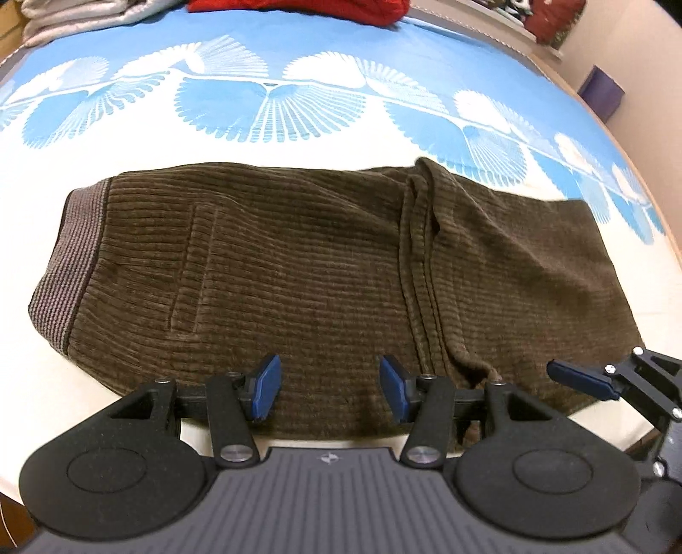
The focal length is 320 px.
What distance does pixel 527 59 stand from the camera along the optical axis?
0.954 m

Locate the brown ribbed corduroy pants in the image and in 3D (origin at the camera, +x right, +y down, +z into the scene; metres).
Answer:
[273, 273], at (-0.046, -0.010, 0.233)

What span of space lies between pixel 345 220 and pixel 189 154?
0.630 feet

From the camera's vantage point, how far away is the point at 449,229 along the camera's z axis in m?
0.286

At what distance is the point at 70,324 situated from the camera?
15.7 centimetres

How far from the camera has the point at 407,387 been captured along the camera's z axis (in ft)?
0.336

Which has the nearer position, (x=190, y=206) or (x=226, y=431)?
(x=226, y=431)

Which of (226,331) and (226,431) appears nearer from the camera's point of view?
(226,431)

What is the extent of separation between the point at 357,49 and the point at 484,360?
24.64 inches

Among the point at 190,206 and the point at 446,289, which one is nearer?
the point at 190,206

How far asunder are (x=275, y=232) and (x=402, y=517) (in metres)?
0.229

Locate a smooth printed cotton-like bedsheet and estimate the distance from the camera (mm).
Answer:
(299,141), 340 mm

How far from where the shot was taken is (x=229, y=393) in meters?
0.089

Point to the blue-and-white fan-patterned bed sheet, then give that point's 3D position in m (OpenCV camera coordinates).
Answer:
(264, 102), at (-0.094, -0.246, 0.367)

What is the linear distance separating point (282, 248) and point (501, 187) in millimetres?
334

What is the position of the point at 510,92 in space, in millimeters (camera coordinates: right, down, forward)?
(461, -510, 625)

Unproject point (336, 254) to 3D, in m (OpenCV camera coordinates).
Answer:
(0.001, -0.026, 0.258)

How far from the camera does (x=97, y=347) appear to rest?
6.42 inches

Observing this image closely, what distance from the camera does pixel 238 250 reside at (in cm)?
22.9

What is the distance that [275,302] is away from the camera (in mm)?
224
